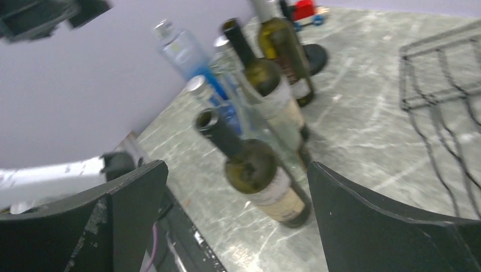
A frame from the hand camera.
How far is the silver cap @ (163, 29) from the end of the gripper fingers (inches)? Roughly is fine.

14

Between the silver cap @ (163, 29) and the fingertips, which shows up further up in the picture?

the silver cap @ (163, 29)

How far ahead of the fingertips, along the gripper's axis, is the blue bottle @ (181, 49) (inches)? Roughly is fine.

12

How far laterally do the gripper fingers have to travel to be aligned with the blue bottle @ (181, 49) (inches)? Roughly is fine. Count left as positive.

4

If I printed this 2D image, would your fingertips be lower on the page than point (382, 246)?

no

